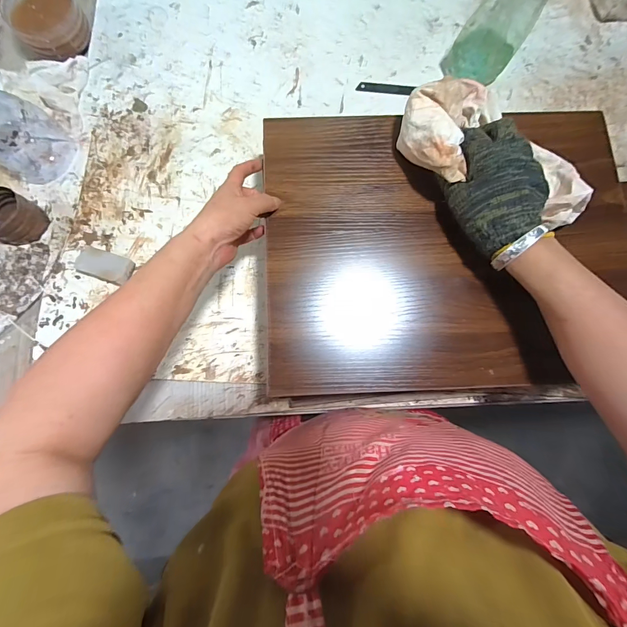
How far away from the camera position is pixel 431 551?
195 millimetres

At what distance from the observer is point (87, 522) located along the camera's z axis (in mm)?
191

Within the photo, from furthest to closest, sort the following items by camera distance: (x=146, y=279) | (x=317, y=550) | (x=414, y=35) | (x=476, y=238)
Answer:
(x=414, y=35) > (x=476, y=238) > (x=146, y=279) > (x=317, y=550)

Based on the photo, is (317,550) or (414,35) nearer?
(317,550)

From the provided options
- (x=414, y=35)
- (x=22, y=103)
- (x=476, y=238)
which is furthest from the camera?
(x=414, y=35)

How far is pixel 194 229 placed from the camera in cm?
30.3

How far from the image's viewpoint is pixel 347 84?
0.512 m

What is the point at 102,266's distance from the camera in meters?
0.449

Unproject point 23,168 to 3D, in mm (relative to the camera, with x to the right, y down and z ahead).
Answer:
(-431, -216, 470)

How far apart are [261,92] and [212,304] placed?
1.140 feet

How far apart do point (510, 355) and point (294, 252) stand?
26.0cm

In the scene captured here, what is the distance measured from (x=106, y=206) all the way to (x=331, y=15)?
485 mm

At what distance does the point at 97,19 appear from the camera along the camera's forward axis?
0.504 m

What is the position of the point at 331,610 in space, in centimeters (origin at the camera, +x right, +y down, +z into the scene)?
(0.8, 13.7, 16.2)

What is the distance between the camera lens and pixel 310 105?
19.88 inches

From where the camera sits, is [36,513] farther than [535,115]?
No

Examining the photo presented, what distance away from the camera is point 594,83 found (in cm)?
53.5

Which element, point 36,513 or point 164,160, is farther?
point 164,160

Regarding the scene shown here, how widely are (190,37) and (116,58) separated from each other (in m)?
0.123

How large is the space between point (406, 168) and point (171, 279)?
29.6 cm

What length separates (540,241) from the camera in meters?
0.320

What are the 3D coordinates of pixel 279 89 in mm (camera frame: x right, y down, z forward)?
(-56, -360, 506)

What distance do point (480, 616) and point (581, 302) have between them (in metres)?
0.246
